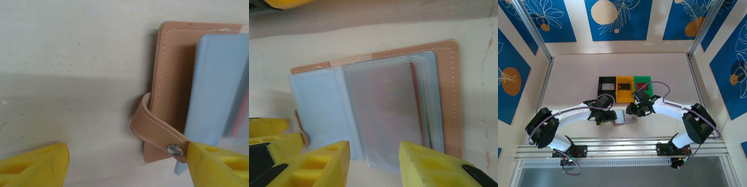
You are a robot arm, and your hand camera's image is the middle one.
The approach-axis offset between the TCP and the card holder at pixel column 377, row 109 is 3.8 cm.
The approach-axis offset between the TCP and the red credit card at pixel column 417, row 99 is 2.7 cm.
To line up with the red credit card at pixel column 417, row 99, the gripper must shift right.
The left/right gap between the gripper fingers and the card holder at pixel column 377, row 109 measures 0.2 cm right.
